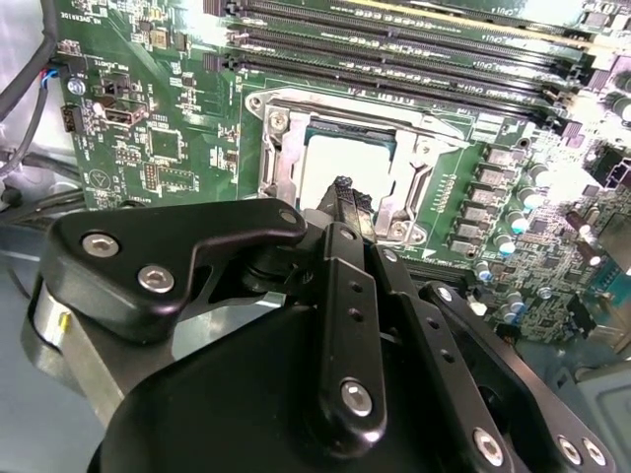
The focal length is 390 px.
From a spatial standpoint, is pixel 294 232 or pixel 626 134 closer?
pixel 294 232

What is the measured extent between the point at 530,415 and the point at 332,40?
14.8cm

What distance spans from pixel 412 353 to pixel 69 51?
0.198 metres

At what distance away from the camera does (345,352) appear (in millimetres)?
70

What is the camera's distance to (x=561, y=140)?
17.7 cm

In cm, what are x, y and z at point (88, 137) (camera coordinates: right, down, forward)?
(-11.8, -5.1, 20.3)

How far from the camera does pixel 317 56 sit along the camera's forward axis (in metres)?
0.166

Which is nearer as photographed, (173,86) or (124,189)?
(173,86)

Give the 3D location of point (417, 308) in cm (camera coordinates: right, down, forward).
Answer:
(2.5, 1.8, 9.5)

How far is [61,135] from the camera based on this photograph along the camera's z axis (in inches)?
8.65

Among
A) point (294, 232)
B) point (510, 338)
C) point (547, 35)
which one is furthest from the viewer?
point (510, 338)

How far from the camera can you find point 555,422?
82 mm

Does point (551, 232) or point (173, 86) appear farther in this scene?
point (551, 232)

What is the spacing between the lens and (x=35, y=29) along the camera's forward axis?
185 millimetres

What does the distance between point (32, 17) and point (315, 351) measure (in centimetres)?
21.3

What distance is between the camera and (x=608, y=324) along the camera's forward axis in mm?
206

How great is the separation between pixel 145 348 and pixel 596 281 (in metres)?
0.236

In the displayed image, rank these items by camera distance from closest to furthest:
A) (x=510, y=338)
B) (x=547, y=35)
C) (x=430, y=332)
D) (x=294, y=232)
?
(x=430, y=332)
(x=294, y=232)
(x=547, y=35)
(x=510, y=338)

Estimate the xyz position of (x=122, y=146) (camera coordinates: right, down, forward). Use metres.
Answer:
(-0.100, -0.046, 0.203)

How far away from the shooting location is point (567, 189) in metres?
0.190

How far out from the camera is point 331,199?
5.87 inches

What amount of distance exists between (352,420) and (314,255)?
5.9 cm

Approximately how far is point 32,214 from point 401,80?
235mm
